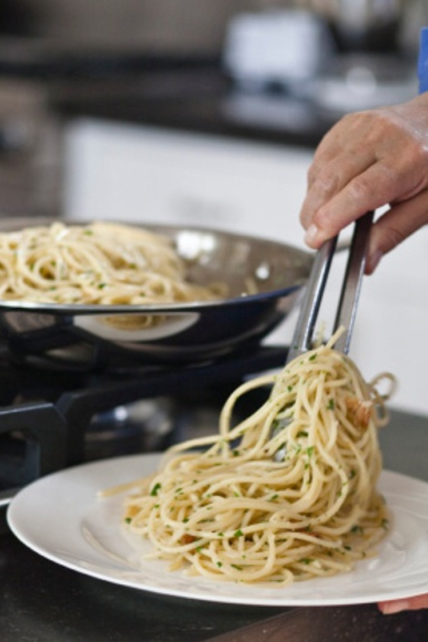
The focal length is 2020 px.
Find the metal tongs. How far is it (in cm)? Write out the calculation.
Location: (318, 292)
Edges: (274, 456), (368, 212)
Size in pixels = √((368 − 274)² + (456 − 212)²) = 261 px
Real size ≈ 17.0 cm
Depth = focal length × real size ÷ size in pixels = 2020 × 17.0 ÷ 261 = 131.6 cm
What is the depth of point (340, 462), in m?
1.264
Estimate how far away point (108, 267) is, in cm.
146.5
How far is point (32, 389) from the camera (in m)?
1.405
